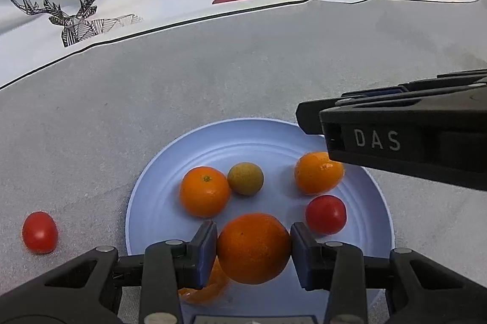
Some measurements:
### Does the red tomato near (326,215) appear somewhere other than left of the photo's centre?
yes

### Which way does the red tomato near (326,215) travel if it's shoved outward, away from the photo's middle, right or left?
right

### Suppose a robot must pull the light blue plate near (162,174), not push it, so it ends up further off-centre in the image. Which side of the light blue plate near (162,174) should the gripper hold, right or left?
left

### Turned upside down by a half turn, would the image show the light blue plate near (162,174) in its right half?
yes

